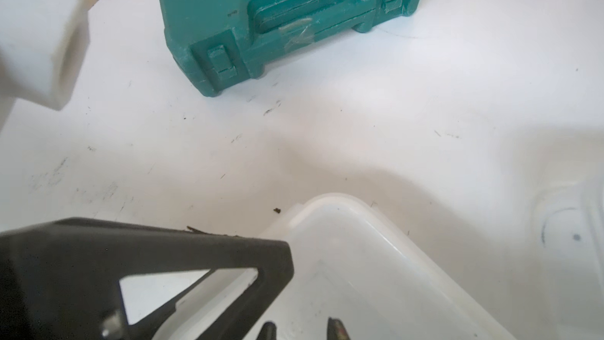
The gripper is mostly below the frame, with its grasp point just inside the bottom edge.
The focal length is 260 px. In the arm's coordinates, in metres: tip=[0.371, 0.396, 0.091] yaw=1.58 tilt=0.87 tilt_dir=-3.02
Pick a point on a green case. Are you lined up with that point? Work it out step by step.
Green case: at (242, 14)
Spot straight below the gripper: (313, 325)
Error right in the image ≈ -0.057 m
Error up in the image ≈ 0.228 m
Image right, in the arm's axes = (cos(yaw), sin(yaw)) = (cos(1.58), sin(1.58)) = (-0.009, 1.000)
Image up, in the arm's axes = (-sin(yaw), cos(yaw)) = (-1.000, -0.009)
Move = error right · image right + error up · image up = -0.057 · (-0.009, 1.000) + 0.228 · (-1.000, -0.009) = (-0.227, -0.059) m
Goal = tip + move = (0.371, 0.396) + (-0.227, -0.059) = (0.144, 0.337) m
Length of the move = √((-0.227)² + (-0.059)²) = 0.235 m
Lined up (within 0.02 m)? 0.235 ≥ 0.02, so no
